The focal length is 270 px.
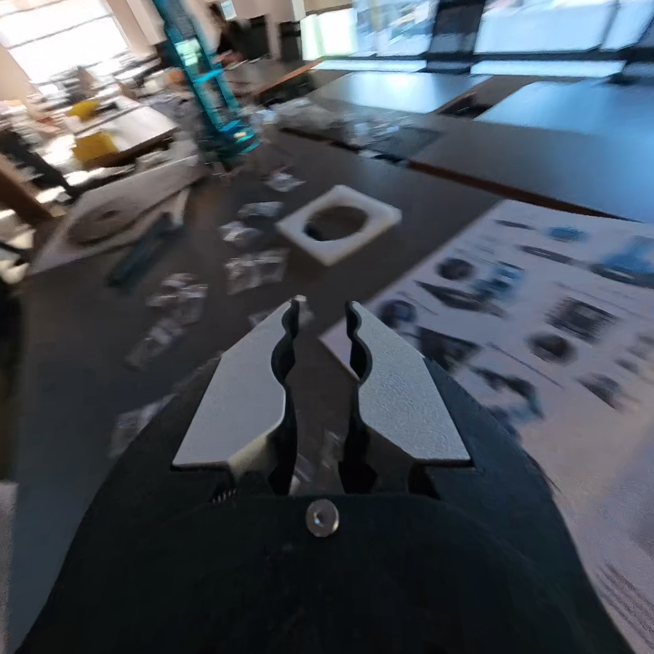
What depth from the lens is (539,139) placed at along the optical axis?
0.392 metres

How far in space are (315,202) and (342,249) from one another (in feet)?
0.393

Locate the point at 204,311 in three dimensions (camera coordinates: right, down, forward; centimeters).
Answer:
(-14.4, -1.8, 32.3)

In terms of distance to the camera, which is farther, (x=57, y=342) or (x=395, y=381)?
(x=57, y=342)

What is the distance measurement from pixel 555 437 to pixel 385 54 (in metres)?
4.929

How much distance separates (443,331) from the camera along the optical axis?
23.7 centimetres

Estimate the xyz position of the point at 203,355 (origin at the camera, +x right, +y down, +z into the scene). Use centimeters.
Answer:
(-12.8, 2.9, 28.3)

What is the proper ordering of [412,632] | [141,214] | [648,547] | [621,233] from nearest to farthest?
[412,632] → [648,547] → [621,233] → [141,214]

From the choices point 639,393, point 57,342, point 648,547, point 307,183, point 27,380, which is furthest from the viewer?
point 307,183

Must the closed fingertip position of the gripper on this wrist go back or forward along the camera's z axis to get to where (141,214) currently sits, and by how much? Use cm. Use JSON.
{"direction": "forward", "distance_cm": 35.9}

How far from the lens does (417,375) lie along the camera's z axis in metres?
0.087

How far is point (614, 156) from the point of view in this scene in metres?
0.334

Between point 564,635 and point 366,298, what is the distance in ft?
0.840

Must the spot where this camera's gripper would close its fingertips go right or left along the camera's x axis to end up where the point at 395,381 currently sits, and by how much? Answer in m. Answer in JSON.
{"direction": "right", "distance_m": 0.023}

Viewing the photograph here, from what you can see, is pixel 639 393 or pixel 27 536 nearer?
pixel 639 393

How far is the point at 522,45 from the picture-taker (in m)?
2.541

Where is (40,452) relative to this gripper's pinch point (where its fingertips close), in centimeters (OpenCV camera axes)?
(-26.7, 13.0, 10.3)

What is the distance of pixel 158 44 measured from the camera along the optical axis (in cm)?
458.5

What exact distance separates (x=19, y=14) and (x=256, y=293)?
8327 millimetres

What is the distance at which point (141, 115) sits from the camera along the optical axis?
255.2 centimetres

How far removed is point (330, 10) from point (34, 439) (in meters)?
5.334

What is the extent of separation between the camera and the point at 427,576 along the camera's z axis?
4.3cm

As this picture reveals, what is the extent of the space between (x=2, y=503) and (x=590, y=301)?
63.8 cm

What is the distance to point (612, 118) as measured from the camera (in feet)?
3.584

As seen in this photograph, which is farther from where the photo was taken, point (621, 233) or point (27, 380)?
point (27, 380)

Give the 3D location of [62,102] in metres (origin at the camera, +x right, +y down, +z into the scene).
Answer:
(-4.146, -3.511, 4.295)

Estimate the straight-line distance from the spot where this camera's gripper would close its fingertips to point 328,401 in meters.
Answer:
0.104
